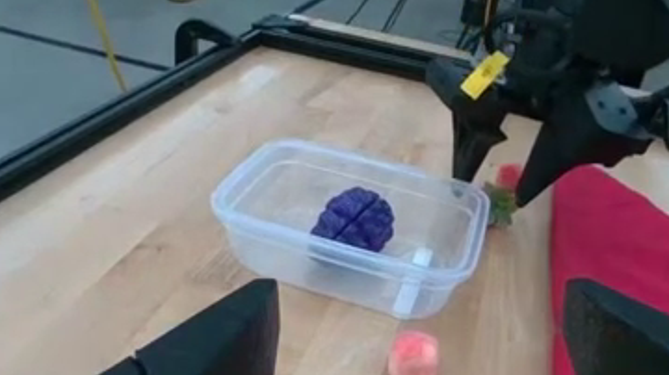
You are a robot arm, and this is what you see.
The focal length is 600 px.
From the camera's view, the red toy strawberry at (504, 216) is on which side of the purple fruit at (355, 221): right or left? right
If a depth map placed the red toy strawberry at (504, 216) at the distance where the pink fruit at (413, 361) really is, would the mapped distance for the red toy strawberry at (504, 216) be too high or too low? too low
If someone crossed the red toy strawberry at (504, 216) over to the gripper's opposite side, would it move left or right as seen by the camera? left
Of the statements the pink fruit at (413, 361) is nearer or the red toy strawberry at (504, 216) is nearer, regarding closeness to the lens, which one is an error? the red toy strawberry is nearer
